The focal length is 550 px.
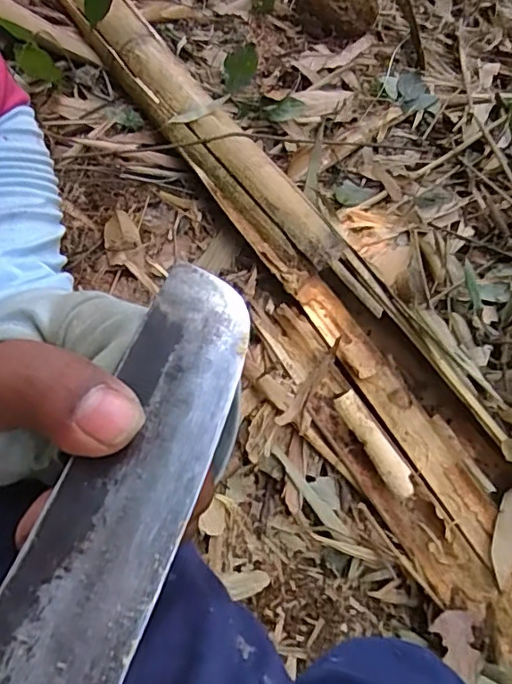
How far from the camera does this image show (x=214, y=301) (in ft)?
0.59

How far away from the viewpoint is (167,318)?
0.18m

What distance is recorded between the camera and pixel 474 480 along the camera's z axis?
1.892ft

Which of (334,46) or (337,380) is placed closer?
(337,380)

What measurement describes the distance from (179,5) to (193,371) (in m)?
1.01

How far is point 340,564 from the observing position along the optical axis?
563 mm

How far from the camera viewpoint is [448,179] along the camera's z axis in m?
0.80

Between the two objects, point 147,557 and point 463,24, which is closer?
point 147,557

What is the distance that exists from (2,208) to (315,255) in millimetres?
411

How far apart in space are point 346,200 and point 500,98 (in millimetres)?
383

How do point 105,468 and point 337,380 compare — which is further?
point 337,380

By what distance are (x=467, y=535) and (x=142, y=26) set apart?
81.6cm

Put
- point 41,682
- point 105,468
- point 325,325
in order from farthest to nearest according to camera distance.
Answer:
point 325,325 → point 105,468 → point 41,682

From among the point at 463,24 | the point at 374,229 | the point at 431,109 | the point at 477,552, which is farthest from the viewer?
the point at 463,24

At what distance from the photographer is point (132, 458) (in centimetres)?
15.6

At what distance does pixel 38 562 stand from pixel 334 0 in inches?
40.80

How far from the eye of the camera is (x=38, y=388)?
0.503 ft

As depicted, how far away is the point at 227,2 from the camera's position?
96.4 centimetres

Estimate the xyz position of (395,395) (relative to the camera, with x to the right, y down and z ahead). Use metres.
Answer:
(0.149, 0.053, 0.605)

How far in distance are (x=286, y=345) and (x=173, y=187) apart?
0.26 metres

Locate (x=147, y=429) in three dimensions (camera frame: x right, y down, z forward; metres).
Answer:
(-0.030, 0.023, 0.159)

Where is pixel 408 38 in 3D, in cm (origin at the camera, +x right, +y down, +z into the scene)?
(29.5, -58.1, 96.5)

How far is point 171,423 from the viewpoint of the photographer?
0.16 m
